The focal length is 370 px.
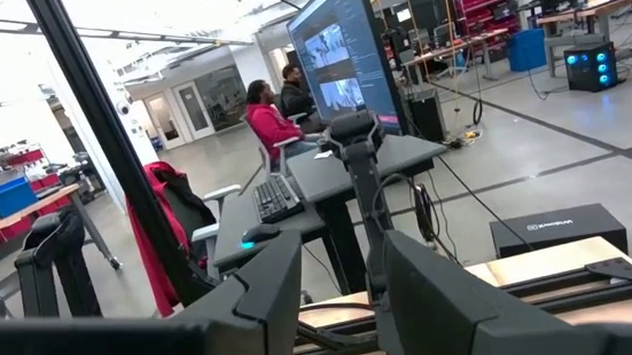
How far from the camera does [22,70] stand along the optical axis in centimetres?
437.3

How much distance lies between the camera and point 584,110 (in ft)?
12.61

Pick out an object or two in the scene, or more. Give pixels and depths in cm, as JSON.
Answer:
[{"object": "monitor", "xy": [335, 58], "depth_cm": 113.3}]

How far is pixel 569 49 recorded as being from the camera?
4.47m

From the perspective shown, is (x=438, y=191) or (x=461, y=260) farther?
(x=438, y=191)

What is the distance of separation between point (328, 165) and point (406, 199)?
205.4cm

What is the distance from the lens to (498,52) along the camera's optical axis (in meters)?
6.02

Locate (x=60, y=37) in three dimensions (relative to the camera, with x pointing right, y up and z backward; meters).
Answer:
(-0.364, 0.200, -0.519)

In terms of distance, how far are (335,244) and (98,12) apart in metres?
4.13

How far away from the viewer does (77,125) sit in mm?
3799

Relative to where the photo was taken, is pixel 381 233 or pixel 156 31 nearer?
pixel 381 233

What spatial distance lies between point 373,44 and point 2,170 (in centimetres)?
523.4

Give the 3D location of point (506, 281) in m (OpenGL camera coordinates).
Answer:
(0.366, -0.200, -0.720)

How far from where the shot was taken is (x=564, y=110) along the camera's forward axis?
4.02m

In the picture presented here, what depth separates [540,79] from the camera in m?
5.43

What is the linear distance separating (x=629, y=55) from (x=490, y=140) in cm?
220.5

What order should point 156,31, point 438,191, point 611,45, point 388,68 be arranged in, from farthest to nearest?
point 156,31 → point 611,45 → point 438,191 → point 388,68

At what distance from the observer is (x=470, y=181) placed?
3195mm
